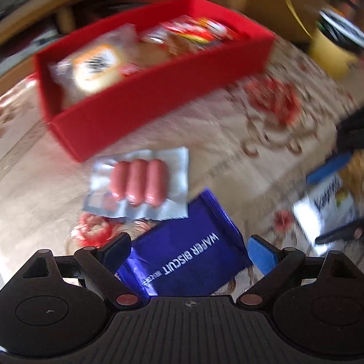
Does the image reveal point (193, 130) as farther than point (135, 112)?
Yes

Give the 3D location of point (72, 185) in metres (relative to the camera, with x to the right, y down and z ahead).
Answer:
(-0.111, 0.003, 0.192)

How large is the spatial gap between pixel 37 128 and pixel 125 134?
0.14m

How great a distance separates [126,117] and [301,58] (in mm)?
335

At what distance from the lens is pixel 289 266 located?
2.91 inches

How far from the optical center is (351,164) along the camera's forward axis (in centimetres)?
21.0

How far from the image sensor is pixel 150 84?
0.18m

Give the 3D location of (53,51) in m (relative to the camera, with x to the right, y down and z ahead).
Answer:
(-0.187, -0.189, 0.219)

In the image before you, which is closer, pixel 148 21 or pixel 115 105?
pixel 115 105

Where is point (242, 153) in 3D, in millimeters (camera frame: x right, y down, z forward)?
(63, -30, 210)

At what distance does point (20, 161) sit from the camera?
204mm

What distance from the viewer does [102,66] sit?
15.9 cm

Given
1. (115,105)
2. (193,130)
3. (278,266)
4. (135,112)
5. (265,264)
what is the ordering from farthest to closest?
1. (193,130)
2. (135,112)
3. (115,105)
4. (265,264)
5. (278,266)

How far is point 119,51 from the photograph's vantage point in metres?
0.16

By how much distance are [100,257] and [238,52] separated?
237 millimetres

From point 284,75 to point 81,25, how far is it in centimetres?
39.6

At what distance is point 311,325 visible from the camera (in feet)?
0.14

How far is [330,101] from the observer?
25.3 cm

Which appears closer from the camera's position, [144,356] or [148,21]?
[144,356]

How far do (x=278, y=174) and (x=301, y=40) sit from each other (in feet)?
2.34

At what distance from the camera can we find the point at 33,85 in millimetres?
265

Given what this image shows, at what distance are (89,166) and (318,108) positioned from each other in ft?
1.01

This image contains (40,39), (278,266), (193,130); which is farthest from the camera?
(40,39)
